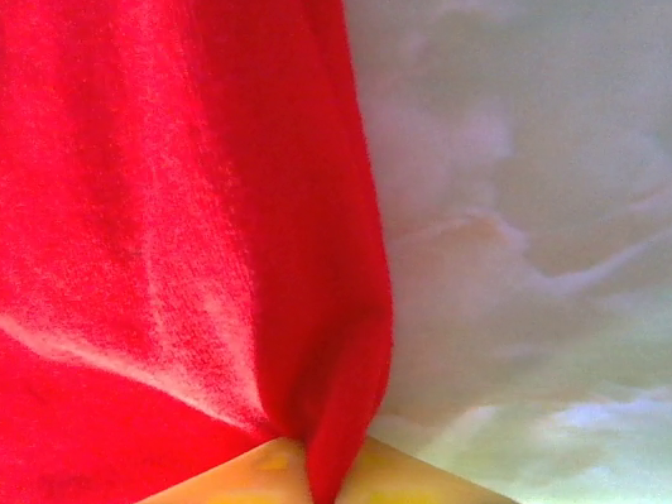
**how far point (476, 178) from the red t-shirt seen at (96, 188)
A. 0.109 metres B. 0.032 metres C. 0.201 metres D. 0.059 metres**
D

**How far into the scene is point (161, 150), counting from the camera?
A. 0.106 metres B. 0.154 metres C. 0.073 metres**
C

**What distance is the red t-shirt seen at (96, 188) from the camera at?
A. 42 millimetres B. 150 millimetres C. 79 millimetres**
C

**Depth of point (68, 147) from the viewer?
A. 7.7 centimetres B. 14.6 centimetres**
A

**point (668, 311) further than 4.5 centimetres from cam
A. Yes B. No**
A

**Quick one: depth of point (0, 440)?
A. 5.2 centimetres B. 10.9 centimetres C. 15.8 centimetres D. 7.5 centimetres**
B

